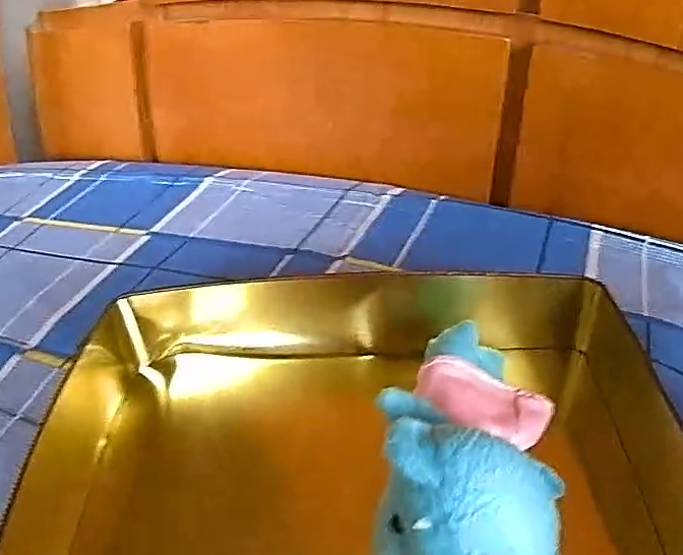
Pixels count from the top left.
Work out how far the spot at (172,346) is from the camera's viewpoint.
36.0 cm
Taking 14 cm as the threshold, is the gold tin located at (71,544) beyond it from the camera? Write 1 for yes and 0 for no.
1
How far into the scene is the spot at (482,460), counting from the camera?
20.0 cm
In this picture, how far from the camera is the spot at (553,286)?
32.9 cm
For this image, determine the depth of the spot at (284,476).
28.5 cm
What's the straight distance from the spot at (482,460) over to the gold tin located at (71,544)?
19.5 cm
If you measured straight from the spot at (108,48) to the spot at (329,151) with a ruler, what would you get?
29.7 cm
What distance is there between the spot at (172,346) and the spot at (356,163)?
29.6 cm
